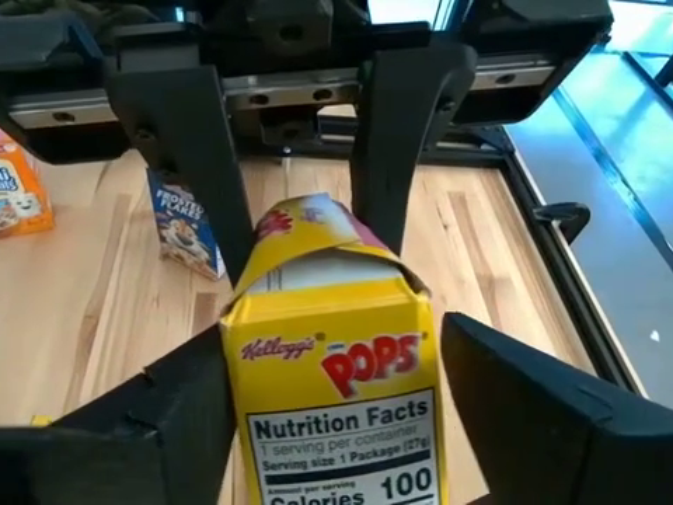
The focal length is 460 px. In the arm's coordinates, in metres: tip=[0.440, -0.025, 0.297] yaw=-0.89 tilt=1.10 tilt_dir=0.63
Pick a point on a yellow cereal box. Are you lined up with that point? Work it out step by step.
Yellow cereal box: pixel (331, 345)
Spot straight below the gripper: (351, 330)
Offset right in the image ~ -0.009 m
Offset up in the image ~ -0.016 m
Image right, in the arm's axes = (cos(yaw), sin(yaw)) = (cos(-0.89), sin(-0.89)) = (0.629, -0.777)
Image up, in the arm's axes = (-sin(yaw), cos(yaw)) = (0.777, 0.629)
Move = offset right * image right + offset up * image up = -0.009 * (0.629, -0.777) + (-0.016) * (0.777, 0.629) = (-0.018, -0.003) m
Goal = tip + move = (0.440, -0.025) + (-0.018, -0.003) = (0.422, -0.028) m
Length of the move = sqrt((-0.018)**2 + (-0.003)**2) = 0.018 m
Lined up (within 0.02 m)? 0.018 < 0.02, so yes
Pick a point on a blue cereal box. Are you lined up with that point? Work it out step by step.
Blue cereal box: pixel (181, 222)
Spot straight below the gripper: (351, 330)
Offset right in the image ~ -0.107 m
Offset up in the image ~ 0.252 m
Image right, in the arm's axes = (cos(yaw), sin(yaw)) = (cos(-0.89), sin(-0.89)) = (0.629, -0.777)
Image up, in the arm's axes = (-sin(yaw), cos(yaw)) = (0.777, 0.629)
Move = offset right * image right + offset up * image up = -0.107 * (0.629, -0.777) + 0.252 * (0.777, 0.629) = (0.129, 0.242) m
Goal = tip + move = (0.440, -0.025) + (0.129, 0.242) = (0.569, 0.217) m
Length of the move = sqrt(0.129**2 + 0.242**2) = 0.274 m
Lined up (within 0.02 m)? 0.274 >= 0.02, so no
